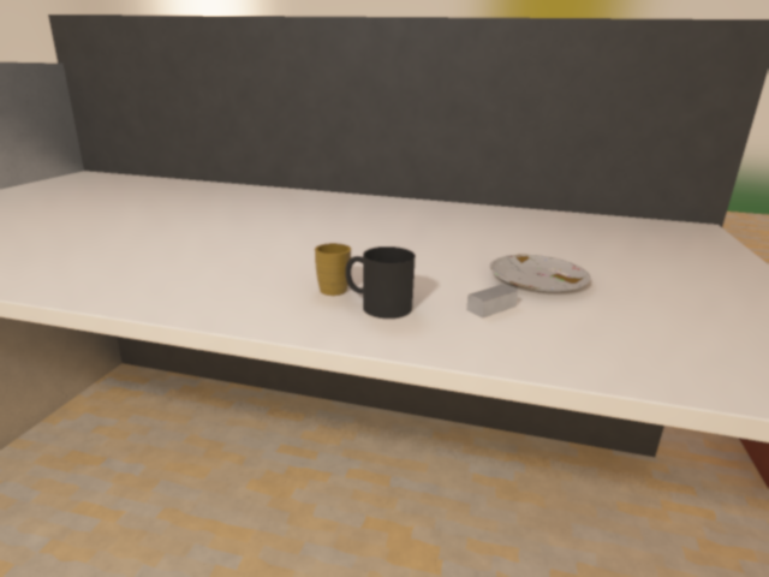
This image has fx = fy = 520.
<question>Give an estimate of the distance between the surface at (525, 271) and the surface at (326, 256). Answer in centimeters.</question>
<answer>39 centimeters</answer>
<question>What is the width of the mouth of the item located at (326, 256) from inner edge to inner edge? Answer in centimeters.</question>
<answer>5 centimeters</answer>
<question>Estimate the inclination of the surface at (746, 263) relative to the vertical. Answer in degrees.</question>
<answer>90°</answer>
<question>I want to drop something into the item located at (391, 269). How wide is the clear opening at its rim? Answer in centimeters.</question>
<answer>8 centimeters</answer>
